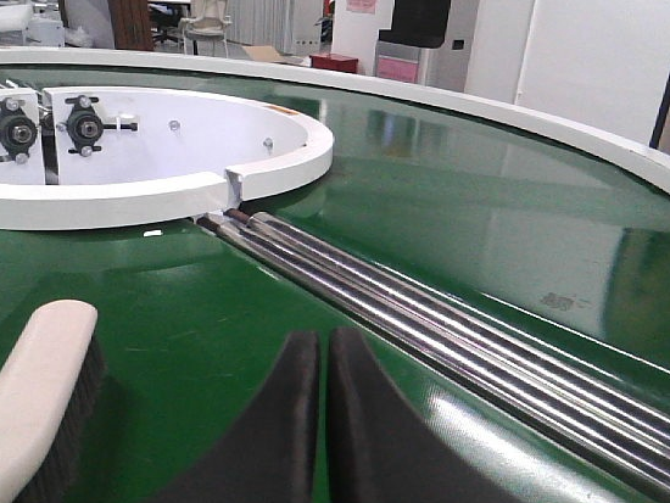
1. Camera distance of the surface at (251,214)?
697 mm, roughly.
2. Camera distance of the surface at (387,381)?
94 mm, roughly.
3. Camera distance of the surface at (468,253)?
640 mm, roughly.
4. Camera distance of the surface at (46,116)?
1012 mm, roughly.
